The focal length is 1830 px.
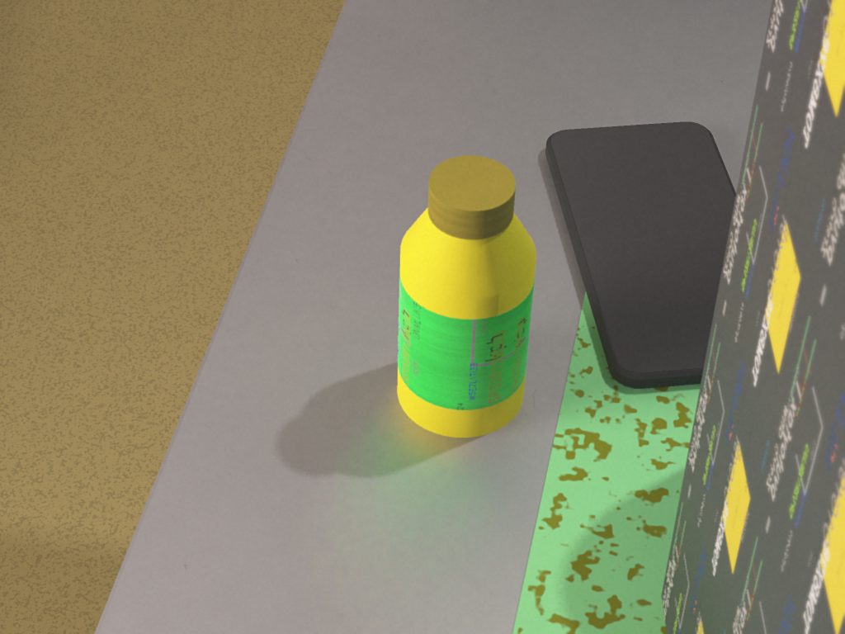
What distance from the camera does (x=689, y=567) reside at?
0.58 meters

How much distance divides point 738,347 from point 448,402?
188 mm

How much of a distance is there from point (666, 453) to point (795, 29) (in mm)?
271

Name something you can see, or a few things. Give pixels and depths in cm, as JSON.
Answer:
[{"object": "bottle", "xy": [465, 302], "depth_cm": 63.7}]

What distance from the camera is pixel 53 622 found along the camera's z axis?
1714 mm

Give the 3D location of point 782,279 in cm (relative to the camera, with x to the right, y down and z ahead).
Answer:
(8.8, -0.9, 45.0)

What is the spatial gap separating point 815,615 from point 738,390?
0.324 feet

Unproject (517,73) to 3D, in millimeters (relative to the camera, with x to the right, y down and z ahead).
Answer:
(44, -113, 851)

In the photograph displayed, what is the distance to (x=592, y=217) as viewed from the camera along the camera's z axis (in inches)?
30.08

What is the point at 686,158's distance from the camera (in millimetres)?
794

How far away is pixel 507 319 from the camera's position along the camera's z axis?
64.9 centimetres

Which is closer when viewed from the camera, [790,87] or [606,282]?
[790,87]

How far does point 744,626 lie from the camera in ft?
1.62

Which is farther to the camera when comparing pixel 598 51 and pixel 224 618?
pixel 598 51

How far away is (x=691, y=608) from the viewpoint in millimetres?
573

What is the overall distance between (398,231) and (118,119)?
1554mm

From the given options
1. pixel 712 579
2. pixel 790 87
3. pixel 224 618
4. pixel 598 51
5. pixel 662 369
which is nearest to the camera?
pixel 790 87

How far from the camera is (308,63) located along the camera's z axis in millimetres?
2357
